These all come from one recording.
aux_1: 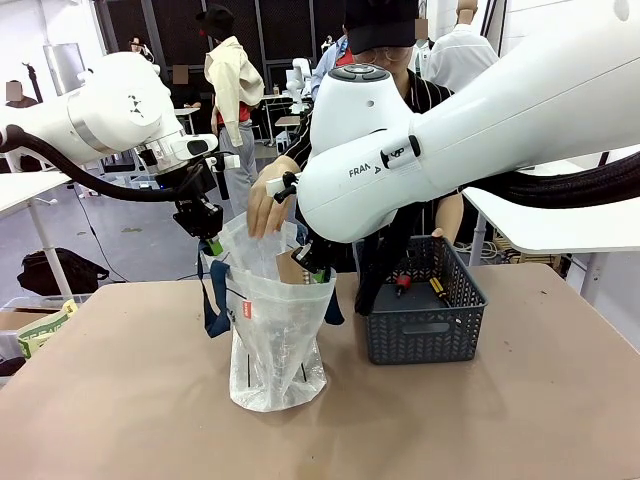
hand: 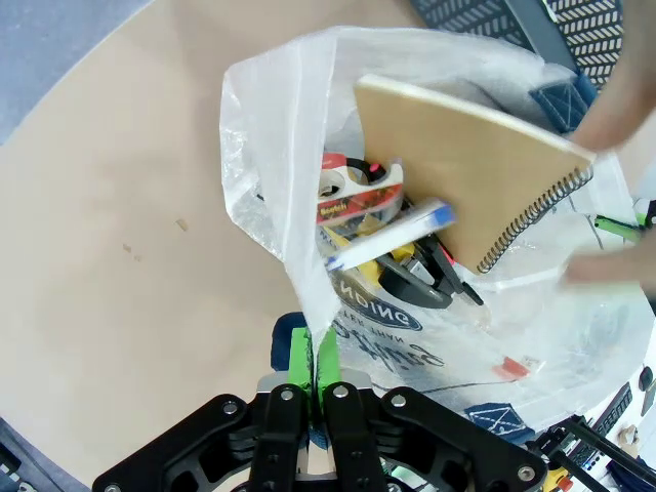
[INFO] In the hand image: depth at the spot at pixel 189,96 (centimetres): 30.1
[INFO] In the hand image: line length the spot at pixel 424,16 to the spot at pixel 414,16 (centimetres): 1.2
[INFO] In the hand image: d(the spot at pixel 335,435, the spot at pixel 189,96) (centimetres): 31.1
